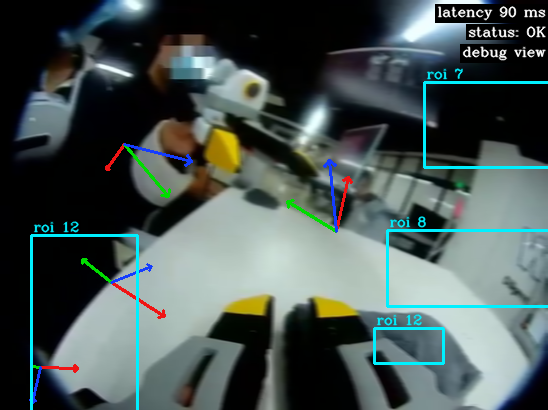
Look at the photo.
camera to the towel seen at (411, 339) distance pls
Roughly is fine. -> 10 centimetres.
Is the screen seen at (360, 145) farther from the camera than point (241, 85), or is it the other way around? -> The screen seen at (360, 145).
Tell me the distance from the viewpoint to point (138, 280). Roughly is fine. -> 13 centimetres.
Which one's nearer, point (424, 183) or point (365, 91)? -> Point (365, 91).
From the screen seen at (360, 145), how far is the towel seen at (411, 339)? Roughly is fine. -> 61 centimetres.
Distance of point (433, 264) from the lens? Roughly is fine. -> 59 centimetres.
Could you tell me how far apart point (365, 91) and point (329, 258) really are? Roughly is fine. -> 62 centimetres.
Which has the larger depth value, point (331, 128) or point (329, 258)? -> Point (331, 128).
